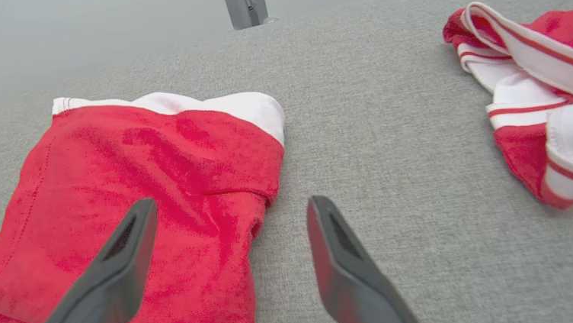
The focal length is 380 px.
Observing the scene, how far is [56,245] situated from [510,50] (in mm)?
264

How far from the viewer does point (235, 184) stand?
19.1cm

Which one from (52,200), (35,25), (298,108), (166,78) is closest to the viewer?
(52,200)

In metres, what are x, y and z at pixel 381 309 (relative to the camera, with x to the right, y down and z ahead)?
(0.018, 0.028, 0.076)

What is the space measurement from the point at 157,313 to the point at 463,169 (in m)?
0.164

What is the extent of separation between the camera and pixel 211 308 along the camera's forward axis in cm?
15.2

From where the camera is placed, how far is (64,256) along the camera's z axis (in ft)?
0.565

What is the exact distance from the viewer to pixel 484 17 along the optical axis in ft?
0.751

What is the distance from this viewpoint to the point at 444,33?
273 mm

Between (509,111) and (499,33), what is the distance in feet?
0.159

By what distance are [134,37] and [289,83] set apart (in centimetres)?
50.2

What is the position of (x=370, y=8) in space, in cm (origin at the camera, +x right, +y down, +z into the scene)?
(7.6, -14.0, 35.2)

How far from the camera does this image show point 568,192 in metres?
0.173

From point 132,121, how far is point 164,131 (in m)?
0.023

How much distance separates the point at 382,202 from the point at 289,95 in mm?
112

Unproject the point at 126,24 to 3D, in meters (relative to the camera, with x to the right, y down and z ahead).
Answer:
(-0.292, -0.251, 0.643)

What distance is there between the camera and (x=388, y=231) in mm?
189

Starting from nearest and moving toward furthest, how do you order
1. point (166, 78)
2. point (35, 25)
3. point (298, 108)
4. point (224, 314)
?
point (224, 314) → point (298, 108) → point (166, 78) → point (35, 25)

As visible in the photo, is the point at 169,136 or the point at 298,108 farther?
the point at 298,108

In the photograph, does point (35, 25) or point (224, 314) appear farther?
point (35, 25)

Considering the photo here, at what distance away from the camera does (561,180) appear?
0.568ft

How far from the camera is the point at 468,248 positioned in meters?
0.179

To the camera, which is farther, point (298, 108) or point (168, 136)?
point (298, 108)
